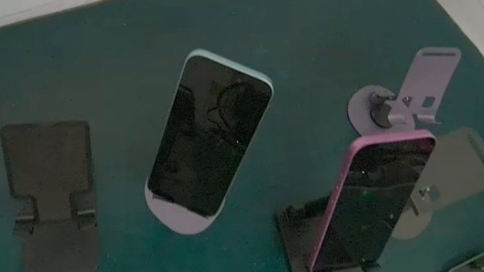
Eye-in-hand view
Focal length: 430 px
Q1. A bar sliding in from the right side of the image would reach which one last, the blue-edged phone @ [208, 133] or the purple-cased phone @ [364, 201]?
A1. the blue-edged phone

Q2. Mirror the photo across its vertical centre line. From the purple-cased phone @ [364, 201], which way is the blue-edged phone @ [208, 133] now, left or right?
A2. right

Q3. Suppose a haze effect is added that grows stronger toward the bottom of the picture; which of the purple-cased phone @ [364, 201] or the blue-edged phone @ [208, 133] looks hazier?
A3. the purple-cased phone

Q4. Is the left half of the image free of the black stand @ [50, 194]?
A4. no

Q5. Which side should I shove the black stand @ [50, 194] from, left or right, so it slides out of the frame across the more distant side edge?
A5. left

